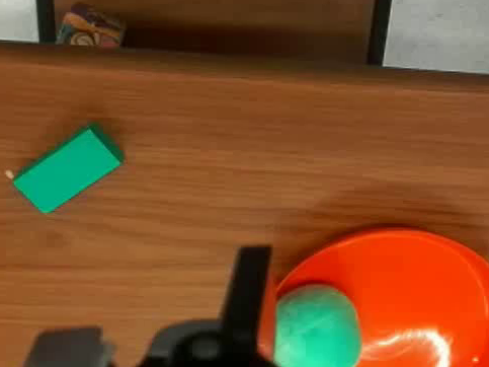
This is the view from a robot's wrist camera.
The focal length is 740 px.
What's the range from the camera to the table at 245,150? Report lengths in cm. Roughly 46.4 cm.
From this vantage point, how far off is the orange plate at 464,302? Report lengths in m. Roughly 0.533 m.
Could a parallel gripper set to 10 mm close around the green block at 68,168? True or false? False.
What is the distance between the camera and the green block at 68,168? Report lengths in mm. Roughly 441 mm.
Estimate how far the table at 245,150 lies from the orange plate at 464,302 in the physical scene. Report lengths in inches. Roughly 7.6 in.
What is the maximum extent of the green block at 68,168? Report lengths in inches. Roughly 2.6 in.
